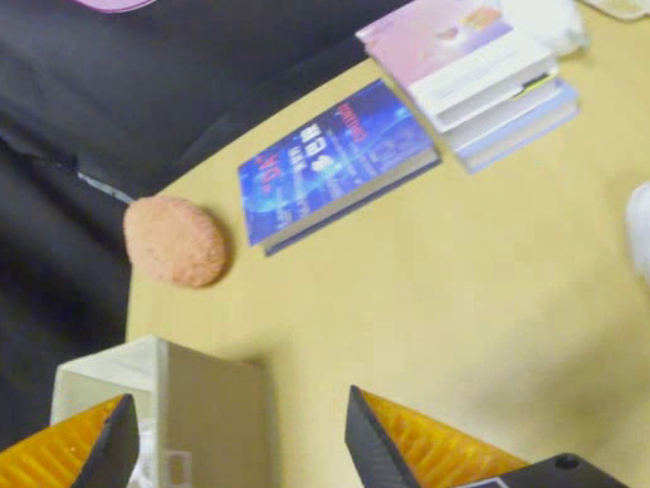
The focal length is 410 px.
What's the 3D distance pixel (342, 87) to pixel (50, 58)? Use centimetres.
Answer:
~52.8 centimetres
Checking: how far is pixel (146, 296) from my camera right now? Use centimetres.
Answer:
62.1 centimetres.
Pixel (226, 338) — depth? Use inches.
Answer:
Maybe 19.5 inches.
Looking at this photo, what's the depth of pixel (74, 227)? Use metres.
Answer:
It's about 0.729 metres away.
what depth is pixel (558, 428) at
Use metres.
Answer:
0.274 metres.
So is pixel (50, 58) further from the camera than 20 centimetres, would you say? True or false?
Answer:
True.
